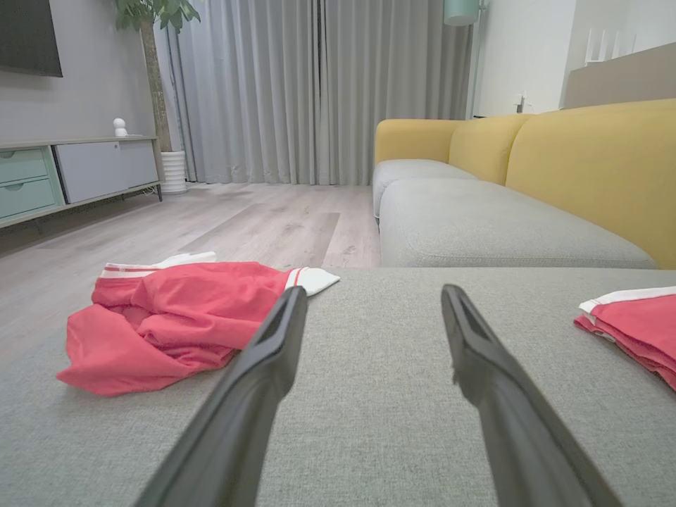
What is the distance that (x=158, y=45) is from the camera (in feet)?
11.490

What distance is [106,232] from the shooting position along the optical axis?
6.896 feet

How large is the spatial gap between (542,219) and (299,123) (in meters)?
3.308

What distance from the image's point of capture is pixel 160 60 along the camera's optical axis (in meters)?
3.565

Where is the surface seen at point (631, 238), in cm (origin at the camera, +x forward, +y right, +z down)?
(78.6, 74.1, -4.0)

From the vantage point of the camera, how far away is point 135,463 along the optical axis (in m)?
0.215

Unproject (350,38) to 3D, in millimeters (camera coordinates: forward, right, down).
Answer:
(3451, 128, -2125)

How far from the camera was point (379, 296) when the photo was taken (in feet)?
1.321

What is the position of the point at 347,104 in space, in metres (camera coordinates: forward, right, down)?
(3.645, 0.108, -1.551)

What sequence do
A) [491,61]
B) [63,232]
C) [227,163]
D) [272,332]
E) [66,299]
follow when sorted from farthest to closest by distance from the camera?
[227,163] → [491,61] → [63,232] → [66,299] → [272,332]

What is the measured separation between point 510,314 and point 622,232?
29.42 inches

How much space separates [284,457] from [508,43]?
3.060 metres

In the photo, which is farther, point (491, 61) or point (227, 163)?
point (227, 163)

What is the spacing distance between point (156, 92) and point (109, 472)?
3507 millimetres

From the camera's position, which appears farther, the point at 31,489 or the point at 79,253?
the point at 79,253

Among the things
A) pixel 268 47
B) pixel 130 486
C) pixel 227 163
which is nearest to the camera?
pixel 130 486

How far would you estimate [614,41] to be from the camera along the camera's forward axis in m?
1.565

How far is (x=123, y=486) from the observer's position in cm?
20.2

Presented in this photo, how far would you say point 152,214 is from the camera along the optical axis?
2.511m

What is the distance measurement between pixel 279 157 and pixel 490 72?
2222 millimetres

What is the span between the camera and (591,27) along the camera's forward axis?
1572mm

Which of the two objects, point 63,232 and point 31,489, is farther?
point 63,232

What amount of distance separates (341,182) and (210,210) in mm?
1661
